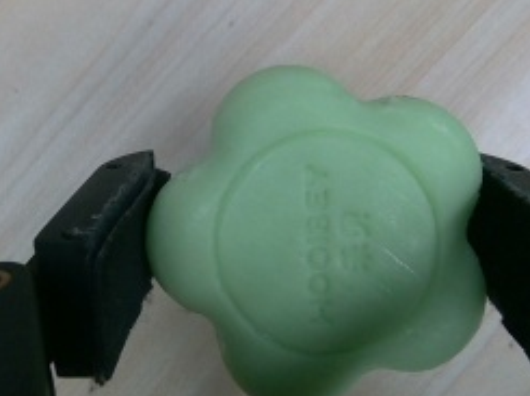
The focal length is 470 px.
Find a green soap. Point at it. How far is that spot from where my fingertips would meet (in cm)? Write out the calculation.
Where the fingertips would meet: pixel (306, 185), depth ~ 11.4 cm
Green soap: pixel (308, 247), depth ~ 7.8 cm
Ahead = object depth - fingertip depth = 7.8 - 11.4 = -3.6 cm
Right of the fingertips ~ -0.3 cm
Down from the fingertips ~ 0.8 cm
Straight-line distance = sqrt(ahead**2 + right**2 + down**2) = sqrt((-3.6)**2 + (-0.3)**2 + 0.8**2) = 3.7 cm
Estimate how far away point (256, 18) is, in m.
0.147
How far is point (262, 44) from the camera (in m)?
0.147
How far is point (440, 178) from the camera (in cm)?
8.0
